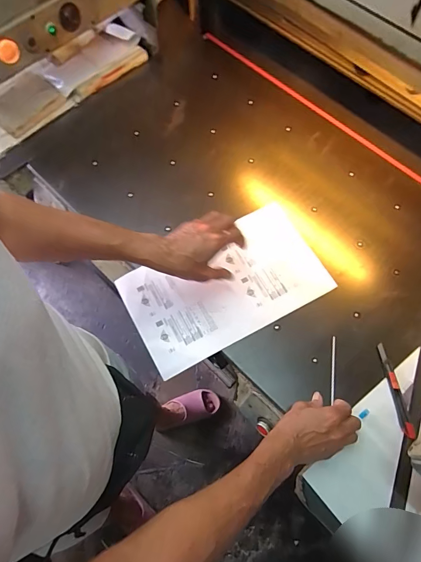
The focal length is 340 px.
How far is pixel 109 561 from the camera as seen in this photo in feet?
0.909

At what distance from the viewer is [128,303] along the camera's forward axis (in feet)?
2.073

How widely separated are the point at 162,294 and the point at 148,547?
0.407 metres

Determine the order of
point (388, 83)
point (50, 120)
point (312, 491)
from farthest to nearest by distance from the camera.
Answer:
point (50, 120) → point (388, 83) → point (312, 491)

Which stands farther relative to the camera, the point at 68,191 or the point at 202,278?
the point at 68,191

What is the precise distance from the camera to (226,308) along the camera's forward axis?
612mm

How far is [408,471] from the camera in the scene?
0.468 m

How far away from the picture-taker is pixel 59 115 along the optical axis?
0.851m

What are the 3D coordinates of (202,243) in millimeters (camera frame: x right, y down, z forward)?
(-11, -48, 522)

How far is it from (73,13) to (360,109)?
2.032 ft

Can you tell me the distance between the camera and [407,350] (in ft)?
1.858

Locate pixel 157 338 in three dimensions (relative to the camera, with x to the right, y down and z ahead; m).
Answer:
(-0.093, 0.110, 0.597)

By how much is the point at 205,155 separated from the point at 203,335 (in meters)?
0.408

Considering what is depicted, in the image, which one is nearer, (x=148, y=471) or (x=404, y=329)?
(x=404, y=329)

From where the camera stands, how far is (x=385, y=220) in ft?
2.347

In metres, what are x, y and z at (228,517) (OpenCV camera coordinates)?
(0.020, 0.258, 0.331)

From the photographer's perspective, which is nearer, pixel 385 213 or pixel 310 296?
pixel 310 296

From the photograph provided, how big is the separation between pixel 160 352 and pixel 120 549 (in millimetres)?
319

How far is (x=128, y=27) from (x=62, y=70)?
186 millimetres

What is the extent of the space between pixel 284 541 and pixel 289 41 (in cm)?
154.1

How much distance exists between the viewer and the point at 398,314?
1.957ft

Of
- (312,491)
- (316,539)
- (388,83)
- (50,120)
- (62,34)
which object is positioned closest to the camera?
(312,491)

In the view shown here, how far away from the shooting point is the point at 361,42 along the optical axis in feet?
2.170
